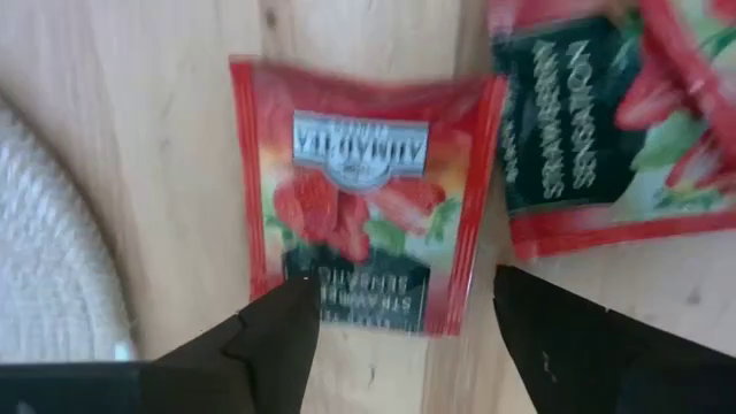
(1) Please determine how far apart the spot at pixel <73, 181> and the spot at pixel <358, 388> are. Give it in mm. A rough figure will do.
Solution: Approximately 104 mm.
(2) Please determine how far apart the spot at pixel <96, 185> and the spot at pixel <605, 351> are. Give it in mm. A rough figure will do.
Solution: Approximately 126 mm.
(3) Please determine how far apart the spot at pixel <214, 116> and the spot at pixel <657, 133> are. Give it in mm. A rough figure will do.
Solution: Approximately 97 mm.
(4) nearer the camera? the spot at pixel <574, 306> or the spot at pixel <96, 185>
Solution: the spot at pixel <574, 306>
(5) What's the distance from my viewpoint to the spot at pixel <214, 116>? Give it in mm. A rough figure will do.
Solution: 92 mm or so.
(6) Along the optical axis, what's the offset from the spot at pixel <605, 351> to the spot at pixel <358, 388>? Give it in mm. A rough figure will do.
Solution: Around 56 mm deeper.
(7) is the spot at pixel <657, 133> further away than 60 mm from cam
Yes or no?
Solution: yes
